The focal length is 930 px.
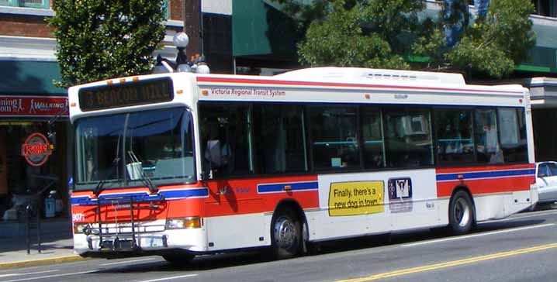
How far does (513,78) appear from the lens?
37.4 metres

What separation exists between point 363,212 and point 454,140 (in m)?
3.41

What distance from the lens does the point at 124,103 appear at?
1474cm

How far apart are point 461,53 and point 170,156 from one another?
1363 centimetres

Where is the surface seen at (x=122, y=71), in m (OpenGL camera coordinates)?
(-3.46, 1.54, -20.69)

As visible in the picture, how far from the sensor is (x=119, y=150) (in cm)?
1459

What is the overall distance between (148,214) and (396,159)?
18.4 ft

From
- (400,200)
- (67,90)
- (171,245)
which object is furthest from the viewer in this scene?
(67,90)

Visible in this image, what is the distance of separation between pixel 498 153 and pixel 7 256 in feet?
35.4

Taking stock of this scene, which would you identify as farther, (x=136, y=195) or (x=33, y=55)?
(x=33, y=55)

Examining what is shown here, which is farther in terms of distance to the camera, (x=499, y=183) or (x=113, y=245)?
(x=499, y=183)

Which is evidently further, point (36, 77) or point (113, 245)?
point (36, 77)

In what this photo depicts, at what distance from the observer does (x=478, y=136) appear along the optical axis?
19.8m

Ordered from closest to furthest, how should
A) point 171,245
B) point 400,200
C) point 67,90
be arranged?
1. point 171,245
2. point 400,200
3. point 67,90

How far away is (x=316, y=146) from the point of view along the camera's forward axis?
16281 mm

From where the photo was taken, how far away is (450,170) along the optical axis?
750 inches

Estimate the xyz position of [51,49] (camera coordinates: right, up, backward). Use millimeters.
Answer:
(-5912, 2395, -24266)

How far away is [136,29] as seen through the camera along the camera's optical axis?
21.2 metres

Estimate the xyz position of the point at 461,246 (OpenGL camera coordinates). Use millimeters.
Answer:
(3244, -1873, -16469)

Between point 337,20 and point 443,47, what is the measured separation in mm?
3591

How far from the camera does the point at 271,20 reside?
89.7 ft

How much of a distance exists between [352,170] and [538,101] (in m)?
20.9

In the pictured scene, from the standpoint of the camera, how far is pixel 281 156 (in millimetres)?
15672
